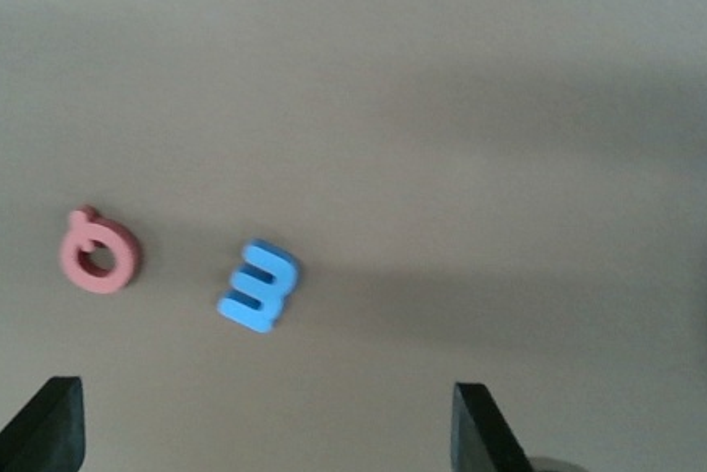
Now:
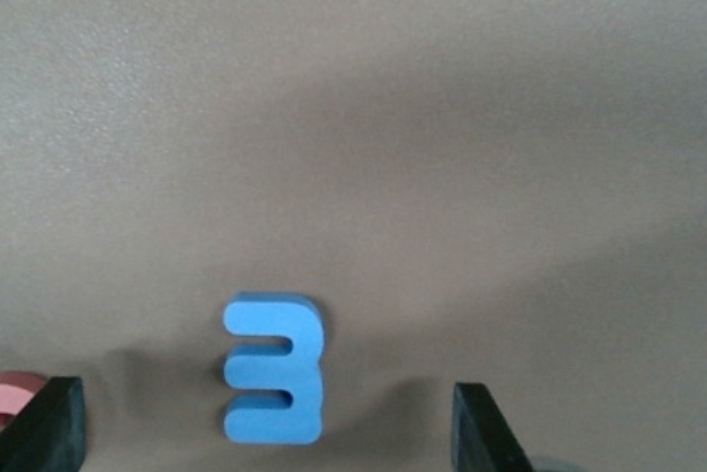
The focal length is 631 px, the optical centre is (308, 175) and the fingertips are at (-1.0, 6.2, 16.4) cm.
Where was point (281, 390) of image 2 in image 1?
[257, 300]
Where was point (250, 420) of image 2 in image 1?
[235, 307]
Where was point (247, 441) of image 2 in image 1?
[228, 317]
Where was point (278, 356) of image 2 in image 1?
[263, 282]
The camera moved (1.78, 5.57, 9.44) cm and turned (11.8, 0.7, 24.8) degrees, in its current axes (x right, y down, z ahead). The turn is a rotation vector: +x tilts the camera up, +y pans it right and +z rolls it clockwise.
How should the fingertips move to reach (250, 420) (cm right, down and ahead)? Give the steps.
In image 1: (235, 307)
Lens distortion: small
Without the rotation = (235, 307) rotated by (-11.8, -0.7, -24.8) degrees = (318, 469)
Disparity in x = 318 - 250 = 68 px
Pixels from centre = 318 - 308 = 10 px
Depth = (focal length * move right - pixels from centre * move ahead) / disparity = (631 * 1.78 - 10 * 9.44) / 68 = (1123.18 - 94.4) / 68 = 1028.78 / 68 = 15.1 cm
Right of the camera = (x - centre x) * depth / focal length = (250 - 308) * 15.1 / 631 = -1.4 cm
Down from the camera = (y - centre y) * depth / focal length = (420 - 175) * 15.1 / 631 = 5.9 cm
From the fingertips = (right, down, depth) - fingertips = (-1.4, 5.9, 15.1) - (-1.0, 6.2, 16.4) = (-0.4, -0.3, -1.3) cm
Between the fingers? yes
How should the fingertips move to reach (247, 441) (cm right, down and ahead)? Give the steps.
In image 1: (228, 317)
Lens distortion: small
Without the rotation = (228, 317) rotated by (-11.8, -0.7, -24.8) degrees = (315, 483)
Disparity in x = 315 - 247 = 68 px
Pixels from centre = 315 - 308 = 7 px
Depth = (focal length * move right - pixels from centre * move ahead) / disparity = (631 * 1.78 - 7 * 9.44) / 68 = (1123.18 - 66.08) / 68 = 1057.1 / 68 = 15.5 cm
Right of the camera = (x - centre x) * depth / focal length = (247 - 308) * 15.5 / 631 = -1.5 cm
Down from the camera = (y - centre y) * depth / focal length = (441 - 175) * 15.5 / 631 = 6.5 cm
From the fingertips = (right, down, depth) - fingertips = (-1.5, 6.5, 15.5) - (-1.0, 6.2, 16.4) = (-0.5, 0.3, -0.9) cm
Between the fingers? yes
